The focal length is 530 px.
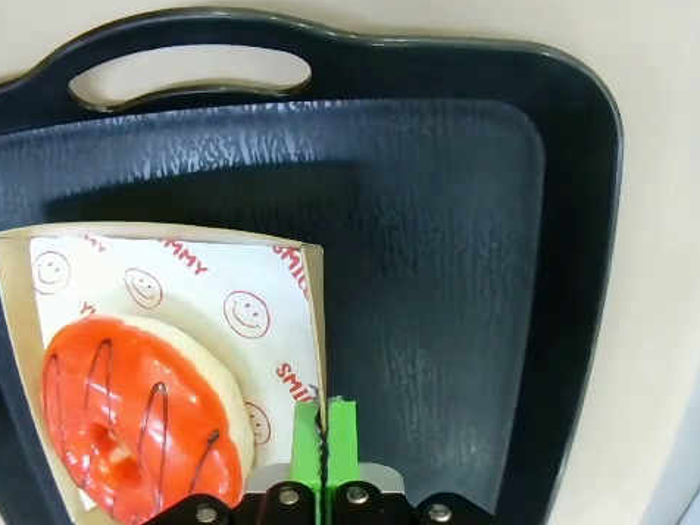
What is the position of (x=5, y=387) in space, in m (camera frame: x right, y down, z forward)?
(-0.174, 0.062, 0.224)

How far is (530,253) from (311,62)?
107 mm

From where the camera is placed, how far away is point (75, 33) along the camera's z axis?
0.564 feet

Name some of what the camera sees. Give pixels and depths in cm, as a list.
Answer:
- black tray (433, 221): 19.3 cm
- cardboard box (169, 280): 16.5 cm
- glossy red donut (141, 421): 15.7 cm

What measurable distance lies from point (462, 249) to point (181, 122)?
113mm

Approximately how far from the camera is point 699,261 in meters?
0.202

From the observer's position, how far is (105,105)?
17.6 cm

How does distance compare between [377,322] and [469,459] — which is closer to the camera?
[377,322]

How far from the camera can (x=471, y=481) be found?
23.9 cm

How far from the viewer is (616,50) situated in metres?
0.174

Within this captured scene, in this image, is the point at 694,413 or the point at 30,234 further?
the point at 694,413

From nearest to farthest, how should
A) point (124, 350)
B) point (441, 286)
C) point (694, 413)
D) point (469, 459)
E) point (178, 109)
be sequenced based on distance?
point (124, 350) → point (178, 109) → point (441, 286) → point (469, 459) → point (694, 413)

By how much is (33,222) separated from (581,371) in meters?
0.229

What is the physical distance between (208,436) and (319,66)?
0.121m

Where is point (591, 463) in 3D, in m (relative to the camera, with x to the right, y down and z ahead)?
(0.126, 0.101, 0.241)

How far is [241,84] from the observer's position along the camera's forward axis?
6.92 inches

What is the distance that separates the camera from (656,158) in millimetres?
188

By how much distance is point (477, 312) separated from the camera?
0.206 m
